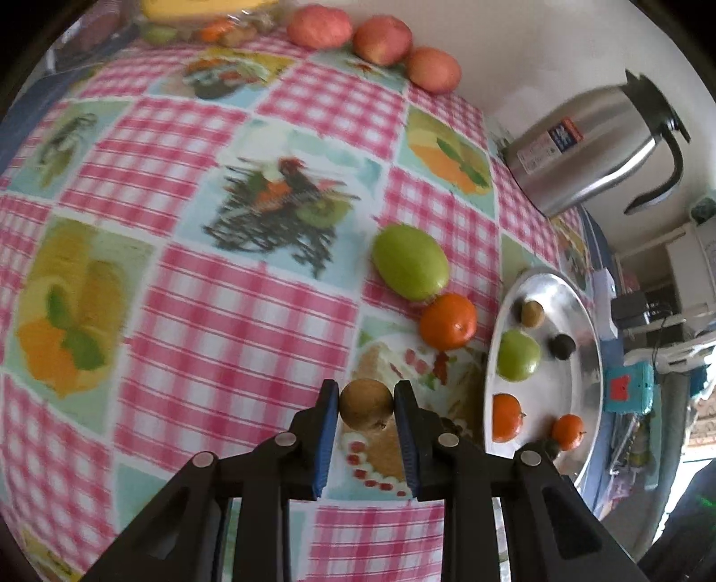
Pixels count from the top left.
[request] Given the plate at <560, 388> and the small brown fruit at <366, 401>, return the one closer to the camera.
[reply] small brown fruit
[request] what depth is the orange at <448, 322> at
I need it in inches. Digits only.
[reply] 6
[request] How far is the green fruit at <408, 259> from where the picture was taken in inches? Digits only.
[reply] 6
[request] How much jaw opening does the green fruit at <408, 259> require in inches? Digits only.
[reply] 2
